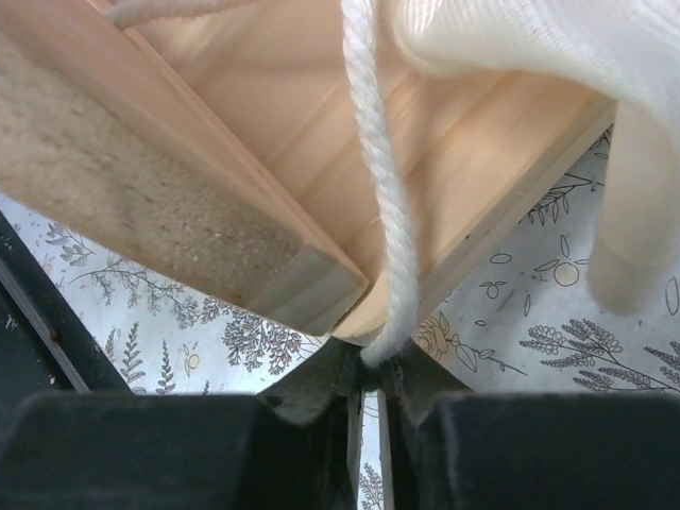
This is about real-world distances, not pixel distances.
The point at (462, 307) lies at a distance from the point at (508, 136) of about 10.8 cm.
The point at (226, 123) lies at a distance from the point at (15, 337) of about 30.1 cm.
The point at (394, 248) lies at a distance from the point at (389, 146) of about 2.1 cm.
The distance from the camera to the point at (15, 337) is 33.8 cm.
